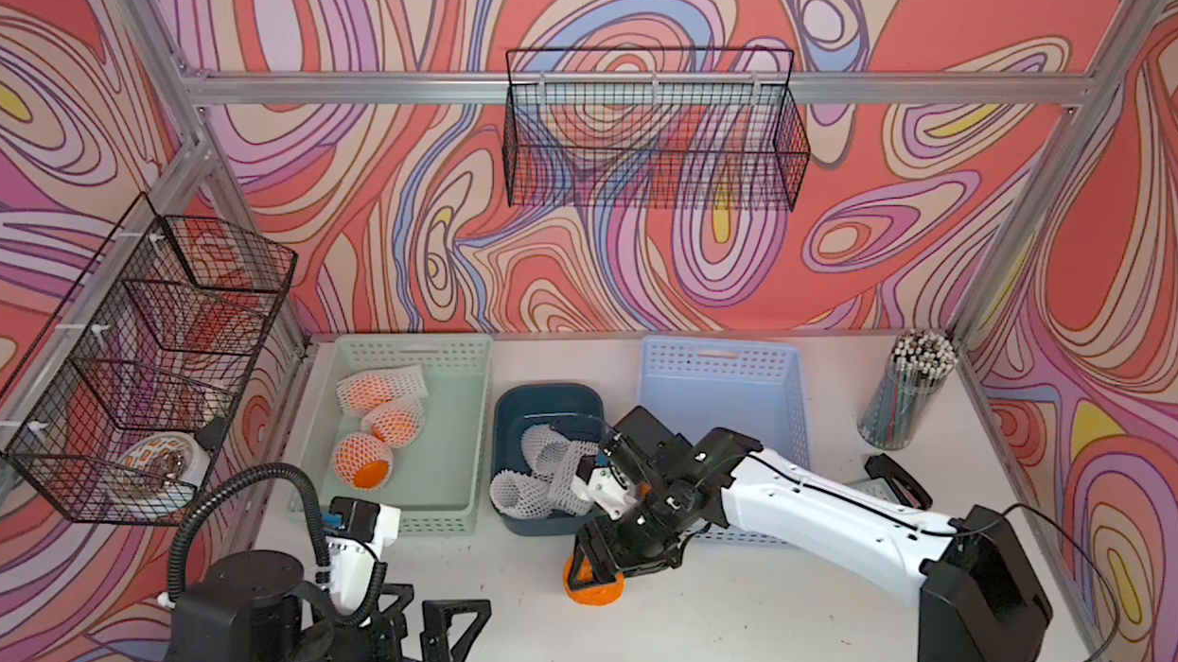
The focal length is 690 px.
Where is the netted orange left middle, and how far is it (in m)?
(364, 463), 0.975 m
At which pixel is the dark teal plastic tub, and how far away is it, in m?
(573, 409), 1.075 m
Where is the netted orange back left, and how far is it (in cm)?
(360, 391), 106.6 cm
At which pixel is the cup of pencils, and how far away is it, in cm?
(889, 419), 102.2 cm
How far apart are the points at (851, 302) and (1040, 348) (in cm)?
29.8
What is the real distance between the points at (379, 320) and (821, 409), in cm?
77.9
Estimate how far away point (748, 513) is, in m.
0.588
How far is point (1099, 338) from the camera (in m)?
0.917
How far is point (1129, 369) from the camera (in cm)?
86.9
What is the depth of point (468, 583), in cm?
95.5
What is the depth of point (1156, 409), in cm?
82.5
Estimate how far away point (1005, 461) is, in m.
1.124
